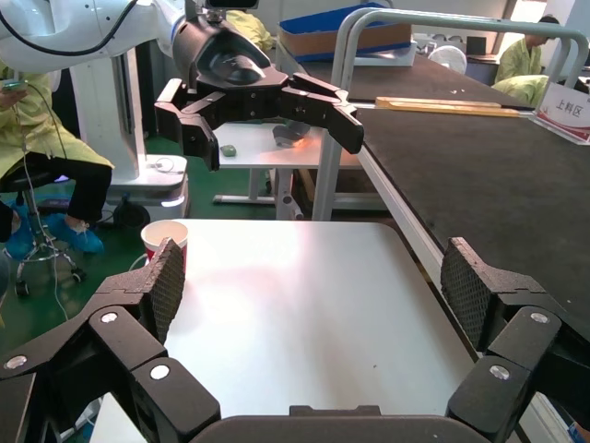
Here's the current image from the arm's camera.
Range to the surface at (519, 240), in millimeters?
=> 548 millimeters
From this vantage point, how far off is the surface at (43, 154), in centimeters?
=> 143.1 centimeters
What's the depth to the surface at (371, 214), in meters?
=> 1.274 meters
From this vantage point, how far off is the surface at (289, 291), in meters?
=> 0.763 meters
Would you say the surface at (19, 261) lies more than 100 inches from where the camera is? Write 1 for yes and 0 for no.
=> 0
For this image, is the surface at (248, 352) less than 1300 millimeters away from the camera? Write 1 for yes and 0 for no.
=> 1
